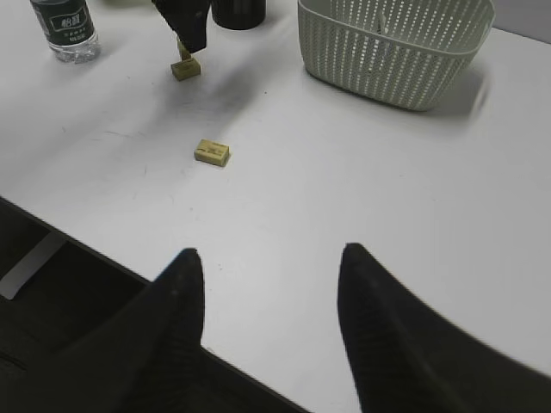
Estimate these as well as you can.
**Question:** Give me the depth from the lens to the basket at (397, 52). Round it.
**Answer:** That's 44 cm.

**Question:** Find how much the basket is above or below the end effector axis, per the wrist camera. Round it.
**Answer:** Offset is 2 cm up.

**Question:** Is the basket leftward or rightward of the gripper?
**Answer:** Right!

